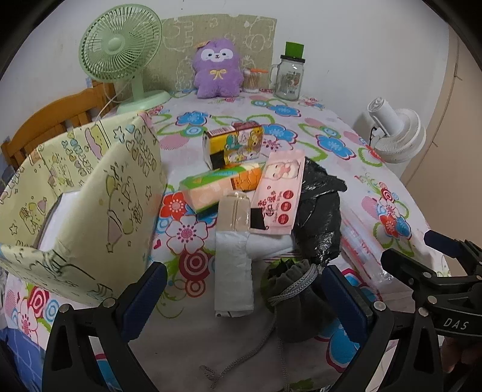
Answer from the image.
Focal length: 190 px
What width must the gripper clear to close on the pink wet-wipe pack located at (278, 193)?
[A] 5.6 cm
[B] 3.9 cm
B
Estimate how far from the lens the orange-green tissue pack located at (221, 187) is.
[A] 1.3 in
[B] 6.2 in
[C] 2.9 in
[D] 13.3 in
B
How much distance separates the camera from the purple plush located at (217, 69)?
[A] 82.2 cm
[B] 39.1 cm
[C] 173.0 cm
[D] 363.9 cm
B
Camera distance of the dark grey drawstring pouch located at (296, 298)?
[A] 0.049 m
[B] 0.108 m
B
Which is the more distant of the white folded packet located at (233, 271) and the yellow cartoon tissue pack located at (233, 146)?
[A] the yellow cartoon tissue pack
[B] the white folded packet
A
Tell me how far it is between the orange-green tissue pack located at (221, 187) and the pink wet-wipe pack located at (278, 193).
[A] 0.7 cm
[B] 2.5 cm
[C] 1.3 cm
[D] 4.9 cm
D
